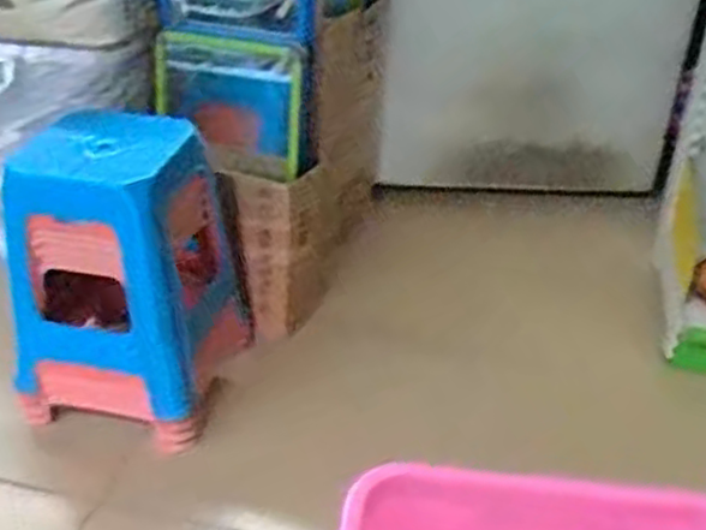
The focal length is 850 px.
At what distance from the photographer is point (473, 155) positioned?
239.7 centimetres

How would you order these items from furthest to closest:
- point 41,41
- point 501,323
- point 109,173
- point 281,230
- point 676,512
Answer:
point 501,323 > point 281,230 > point 41,41 > point 109,173 > point 676,512

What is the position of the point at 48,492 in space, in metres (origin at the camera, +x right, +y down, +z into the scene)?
(-0.572, 0.426, 1.585)

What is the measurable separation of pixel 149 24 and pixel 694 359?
4.388 feet

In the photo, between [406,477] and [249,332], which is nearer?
[406,477]

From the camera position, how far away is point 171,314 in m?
1.545

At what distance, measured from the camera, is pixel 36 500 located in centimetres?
159.2

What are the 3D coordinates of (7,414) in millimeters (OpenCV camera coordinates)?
(-682, 294, 1666)

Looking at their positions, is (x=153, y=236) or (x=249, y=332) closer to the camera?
(x=153, y=236)

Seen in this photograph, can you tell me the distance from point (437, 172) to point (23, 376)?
126.0 cm

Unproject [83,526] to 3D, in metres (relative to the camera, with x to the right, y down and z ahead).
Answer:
(-0.491, 0.477, 1.539)

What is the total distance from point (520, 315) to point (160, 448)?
3.394ft

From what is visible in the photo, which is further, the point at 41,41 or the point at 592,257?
the point at 592,257

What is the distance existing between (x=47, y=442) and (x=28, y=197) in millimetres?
512

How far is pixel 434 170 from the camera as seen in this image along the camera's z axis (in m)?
2.397

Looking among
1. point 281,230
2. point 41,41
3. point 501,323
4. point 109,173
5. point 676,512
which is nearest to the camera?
point 676,512

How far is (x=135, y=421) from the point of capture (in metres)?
1.617

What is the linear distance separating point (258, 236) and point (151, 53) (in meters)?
0.427

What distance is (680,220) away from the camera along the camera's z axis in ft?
6.945

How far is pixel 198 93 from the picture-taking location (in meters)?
2.103

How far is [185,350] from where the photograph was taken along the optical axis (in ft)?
5.145

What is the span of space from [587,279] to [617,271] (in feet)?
0.254

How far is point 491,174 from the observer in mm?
2396
